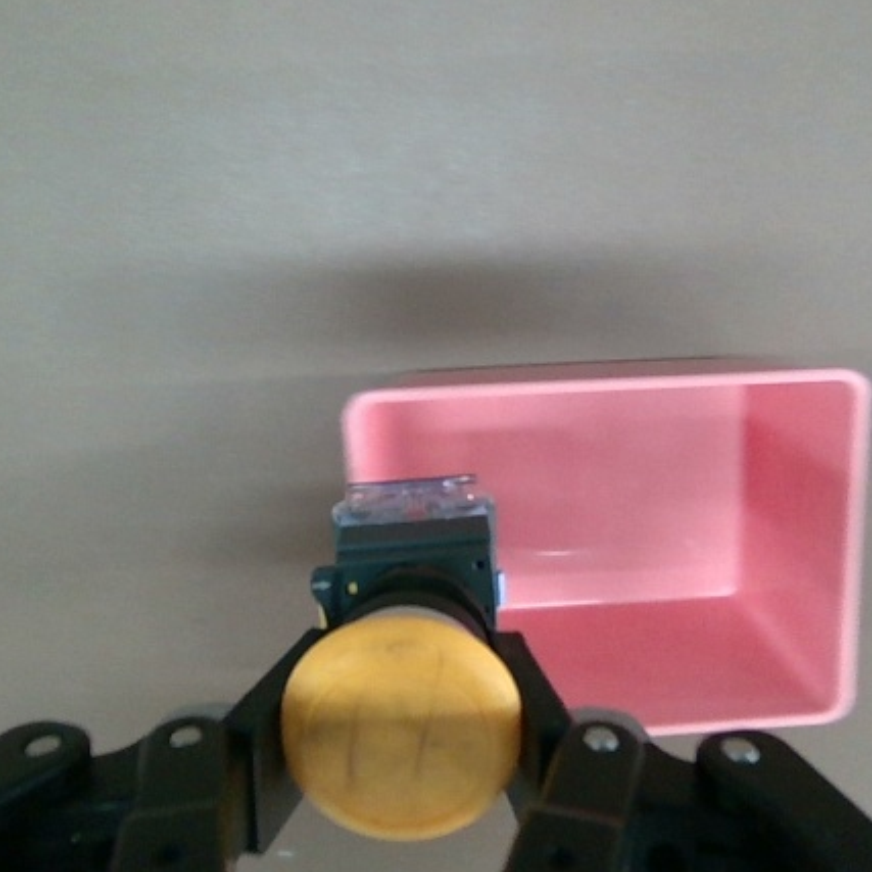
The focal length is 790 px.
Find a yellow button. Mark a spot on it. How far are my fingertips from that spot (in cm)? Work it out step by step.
Where the fingertips would meet: pixel (418, 674), depth ≈ 16.4 cm
Yellow button: pixel (399, 711), depth ≈ 12.2 cm
Ahead = object depth − fingertip depth = 12.2 − 16.4 = -4.2 cm
Right of the fingertips ≈ 0.0 cm
Down from the fingertips ≈ -0.9 cm
Total distance = √(ahead² + right² + down²) = √((-4.2)² + 0.0² + (-0.9)²) = 4.3 cm
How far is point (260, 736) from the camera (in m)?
0.117
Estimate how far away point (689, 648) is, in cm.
27.8
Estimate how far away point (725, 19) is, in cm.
27.0
